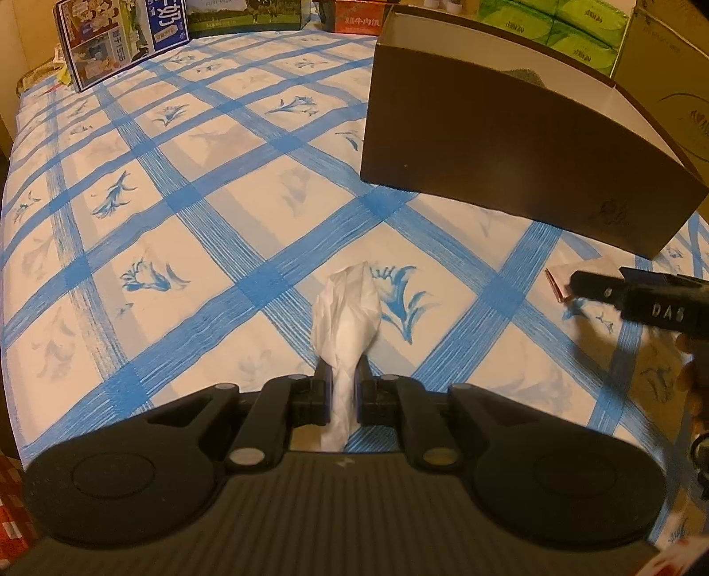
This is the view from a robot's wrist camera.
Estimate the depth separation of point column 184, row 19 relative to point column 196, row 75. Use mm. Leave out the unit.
83
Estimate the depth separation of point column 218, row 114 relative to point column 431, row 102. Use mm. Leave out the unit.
131
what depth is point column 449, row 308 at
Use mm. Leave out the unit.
203
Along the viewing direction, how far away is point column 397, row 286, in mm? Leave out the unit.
210
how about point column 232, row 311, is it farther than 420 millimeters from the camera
No
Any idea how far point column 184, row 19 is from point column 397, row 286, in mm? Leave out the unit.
751
